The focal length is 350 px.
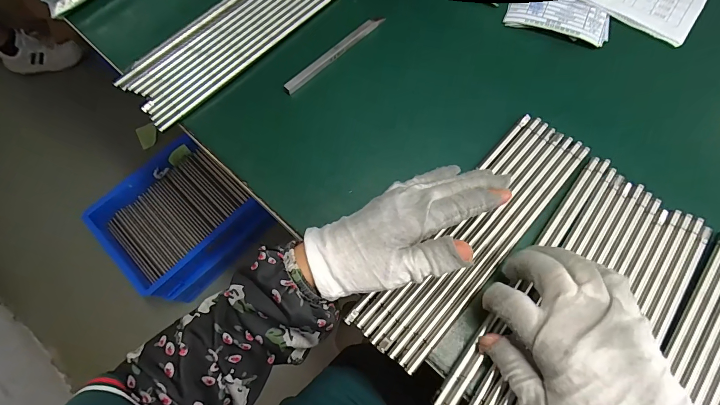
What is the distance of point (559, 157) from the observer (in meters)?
0.310

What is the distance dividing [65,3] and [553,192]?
0.549 m

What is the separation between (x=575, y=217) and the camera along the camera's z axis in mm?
289

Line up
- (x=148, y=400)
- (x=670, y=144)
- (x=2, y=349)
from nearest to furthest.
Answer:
(x=148, y=400) < (x=670, y=144) < (x=2, y=349)

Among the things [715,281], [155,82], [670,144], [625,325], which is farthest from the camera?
[155,82]

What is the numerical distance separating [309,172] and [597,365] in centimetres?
25.5

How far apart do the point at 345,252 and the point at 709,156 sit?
339 mm

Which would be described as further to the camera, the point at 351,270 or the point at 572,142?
the point at 572,142

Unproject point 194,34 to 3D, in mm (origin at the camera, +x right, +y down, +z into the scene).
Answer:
(-180, -182, 380)

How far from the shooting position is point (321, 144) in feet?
1.123

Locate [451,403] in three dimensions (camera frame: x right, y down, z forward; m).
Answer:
(0.063, 0.139, 0.240)

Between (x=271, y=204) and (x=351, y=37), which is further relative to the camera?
(x=351, y=37)

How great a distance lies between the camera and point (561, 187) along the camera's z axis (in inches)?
11.79

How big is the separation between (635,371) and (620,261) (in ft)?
0.343

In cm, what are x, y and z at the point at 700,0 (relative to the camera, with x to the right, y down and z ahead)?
(35.2, -20.9, 37.1)

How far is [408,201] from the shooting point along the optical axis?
9.77 inches

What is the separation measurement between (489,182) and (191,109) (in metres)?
0.282

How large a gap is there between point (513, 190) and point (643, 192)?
0.345ft

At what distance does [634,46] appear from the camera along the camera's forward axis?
0.356 metres

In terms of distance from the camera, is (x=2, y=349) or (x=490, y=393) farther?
(x=2, y=349)

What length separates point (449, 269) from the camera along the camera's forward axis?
21.9 centimetres

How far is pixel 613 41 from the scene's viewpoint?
0.358m

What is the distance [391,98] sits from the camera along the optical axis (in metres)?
0.359
